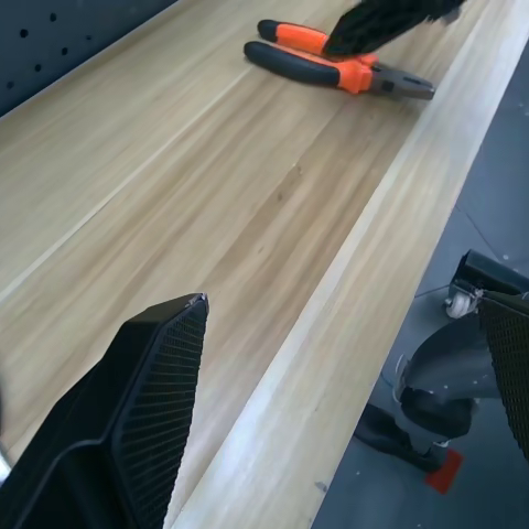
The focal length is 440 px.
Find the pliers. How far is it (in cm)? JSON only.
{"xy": [298, 60], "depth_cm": 33.0}
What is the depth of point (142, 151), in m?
0.277
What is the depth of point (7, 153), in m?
0.264
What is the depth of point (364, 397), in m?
0.213
